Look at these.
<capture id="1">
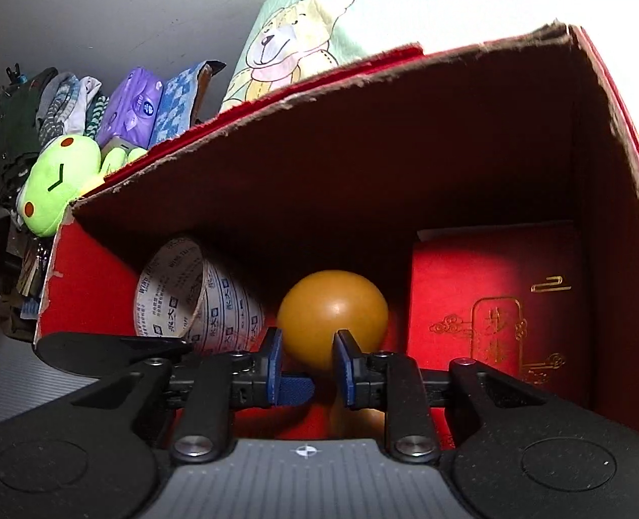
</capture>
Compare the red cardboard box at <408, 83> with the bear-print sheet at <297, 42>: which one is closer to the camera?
the red cardboard box
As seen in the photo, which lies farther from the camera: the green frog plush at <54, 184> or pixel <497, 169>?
the green frog plush at <54, 184>
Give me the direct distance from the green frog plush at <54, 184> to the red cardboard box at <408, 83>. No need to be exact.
43 cm
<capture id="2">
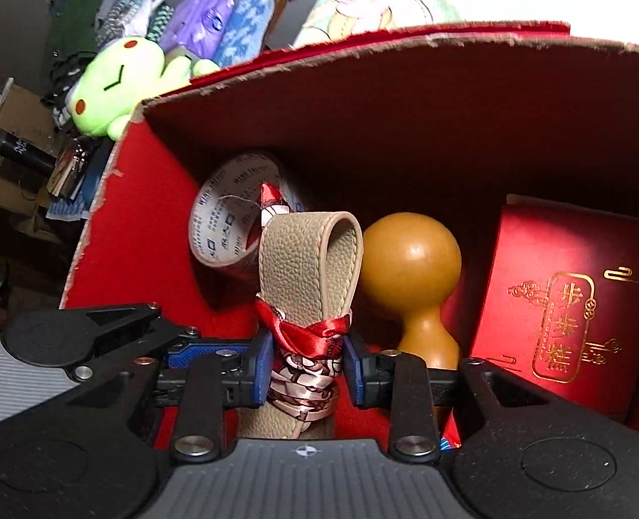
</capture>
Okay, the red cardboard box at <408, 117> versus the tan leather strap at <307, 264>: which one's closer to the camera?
the tan leather strap
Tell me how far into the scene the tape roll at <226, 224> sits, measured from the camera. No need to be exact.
28 cm
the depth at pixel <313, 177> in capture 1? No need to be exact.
17 cm
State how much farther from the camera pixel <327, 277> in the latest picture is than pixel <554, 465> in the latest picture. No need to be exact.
10 cm
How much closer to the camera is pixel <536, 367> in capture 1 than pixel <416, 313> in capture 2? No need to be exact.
5 cm
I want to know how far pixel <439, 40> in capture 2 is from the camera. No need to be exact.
11 cm
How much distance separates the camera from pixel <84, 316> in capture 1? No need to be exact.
22 cm
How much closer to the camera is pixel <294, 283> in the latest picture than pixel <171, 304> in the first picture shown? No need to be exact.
14 cm
